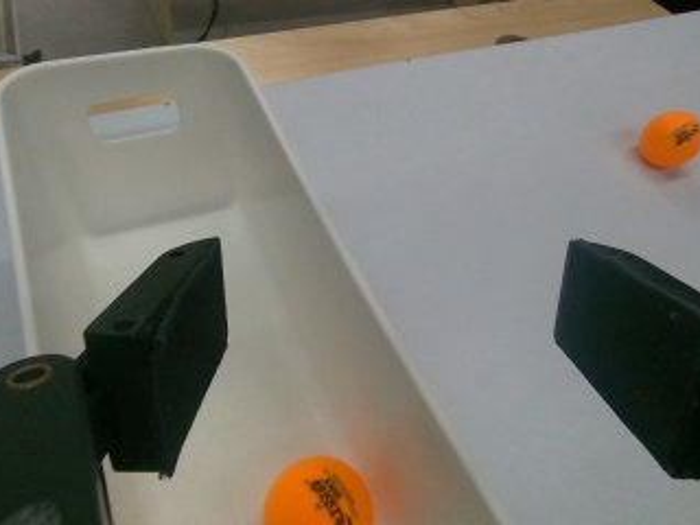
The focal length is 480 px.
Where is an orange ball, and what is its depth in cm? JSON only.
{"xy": [672, 136], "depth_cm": 33.5}
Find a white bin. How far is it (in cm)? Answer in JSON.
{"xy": [316, 392], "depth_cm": 22.6}
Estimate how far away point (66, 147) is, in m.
0.223
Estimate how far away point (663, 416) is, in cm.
7.5
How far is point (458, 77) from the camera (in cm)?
39.9
